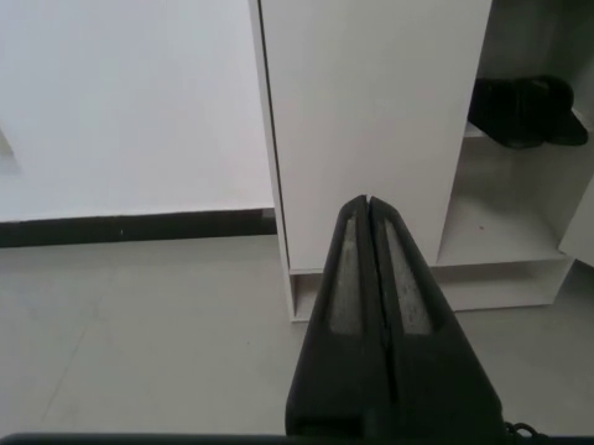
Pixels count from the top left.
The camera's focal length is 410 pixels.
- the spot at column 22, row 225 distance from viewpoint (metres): 0.915
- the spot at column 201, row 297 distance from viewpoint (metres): 0.805
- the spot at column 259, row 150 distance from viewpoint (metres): 0.799
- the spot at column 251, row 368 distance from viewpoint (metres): 0.681
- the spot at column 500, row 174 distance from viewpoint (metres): 0.807
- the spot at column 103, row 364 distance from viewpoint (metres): 0.716
